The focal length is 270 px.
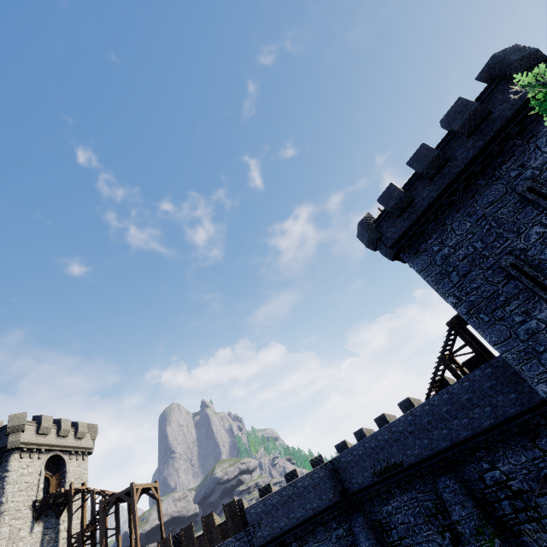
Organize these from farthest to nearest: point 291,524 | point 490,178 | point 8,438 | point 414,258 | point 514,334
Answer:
point 8,438 → point 291,524 → point 414,258 → point 490,178 → point 514,334

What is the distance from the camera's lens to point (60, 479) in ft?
98.1

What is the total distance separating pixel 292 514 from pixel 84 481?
26136 millimetres

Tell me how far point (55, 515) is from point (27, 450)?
693cm

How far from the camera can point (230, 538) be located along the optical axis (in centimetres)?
2208

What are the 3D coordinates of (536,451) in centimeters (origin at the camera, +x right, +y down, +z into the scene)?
(1353, 917, 1408)

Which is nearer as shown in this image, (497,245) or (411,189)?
(497,245)

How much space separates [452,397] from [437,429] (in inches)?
94.7

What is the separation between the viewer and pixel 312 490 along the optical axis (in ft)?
73.3

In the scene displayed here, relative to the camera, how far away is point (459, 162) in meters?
14.4

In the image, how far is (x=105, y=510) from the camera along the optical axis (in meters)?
25.4

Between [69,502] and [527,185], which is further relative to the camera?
[69,502]

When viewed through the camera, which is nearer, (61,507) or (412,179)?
(412,179)

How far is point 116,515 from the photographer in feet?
82.7

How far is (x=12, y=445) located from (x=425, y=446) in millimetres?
36295

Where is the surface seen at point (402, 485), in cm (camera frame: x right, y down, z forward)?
(894, 1470, 1900)

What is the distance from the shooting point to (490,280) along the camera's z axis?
13.3 metres

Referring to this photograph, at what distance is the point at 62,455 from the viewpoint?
30.8m

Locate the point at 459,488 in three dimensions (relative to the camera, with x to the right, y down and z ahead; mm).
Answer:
(10886, 12587, 16016)

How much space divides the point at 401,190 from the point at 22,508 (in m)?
41.1

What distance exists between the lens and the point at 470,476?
16094 mm

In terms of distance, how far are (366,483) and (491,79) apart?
87.4 ft

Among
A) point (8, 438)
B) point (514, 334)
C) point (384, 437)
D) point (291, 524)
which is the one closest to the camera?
point (514, 334)
